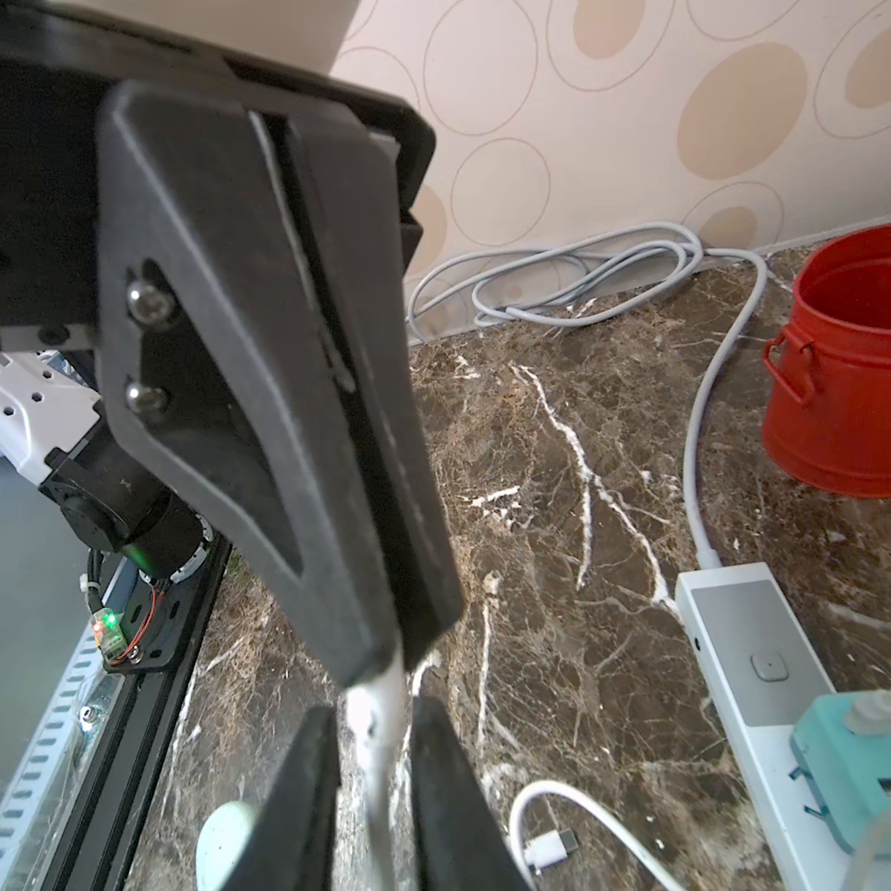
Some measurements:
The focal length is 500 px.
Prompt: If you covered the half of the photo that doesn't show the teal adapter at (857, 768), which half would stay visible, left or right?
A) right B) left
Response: A

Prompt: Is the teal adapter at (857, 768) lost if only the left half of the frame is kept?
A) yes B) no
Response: A

